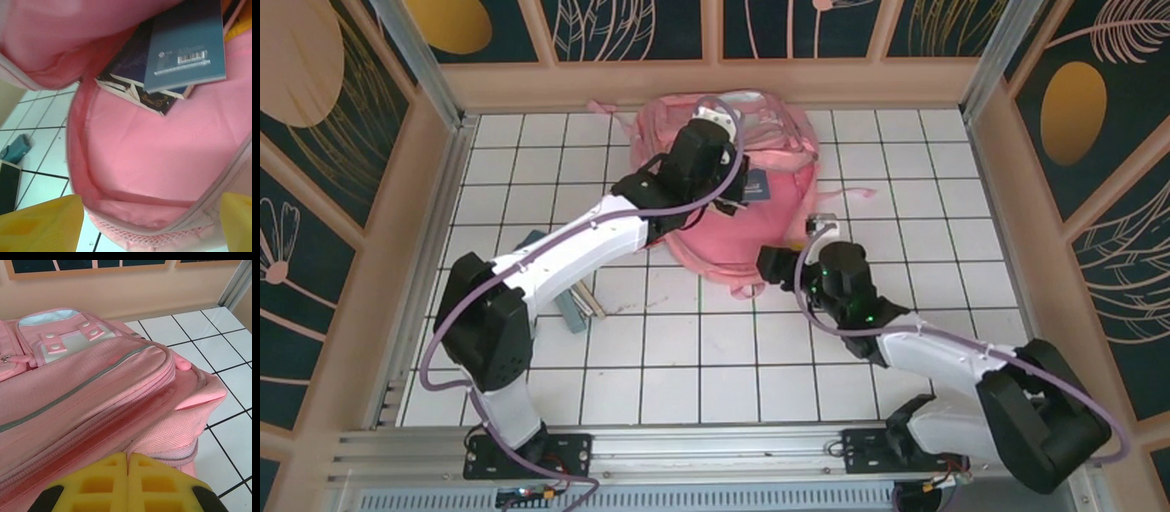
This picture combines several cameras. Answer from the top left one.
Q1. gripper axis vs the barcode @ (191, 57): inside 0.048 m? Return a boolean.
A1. False

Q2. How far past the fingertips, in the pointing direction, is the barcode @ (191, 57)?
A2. Approximately 6.6 in

